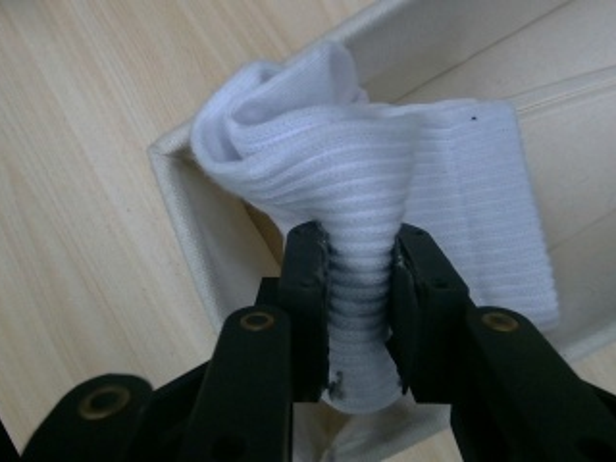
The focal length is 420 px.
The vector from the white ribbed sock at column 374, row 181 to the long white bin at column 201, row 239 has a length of 47 millimeters.
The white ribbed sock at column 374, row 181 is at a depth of 91 millimeters.
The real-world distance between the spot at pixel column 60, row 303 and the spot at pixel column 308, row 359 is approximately 187 millimeters.
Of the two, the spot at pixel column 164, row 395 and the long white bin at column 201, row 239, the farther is the long white bin at column 201, row 239.
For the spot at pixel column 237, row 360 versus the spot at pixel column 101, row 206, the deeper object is the spot at pixel column 101, row 206.
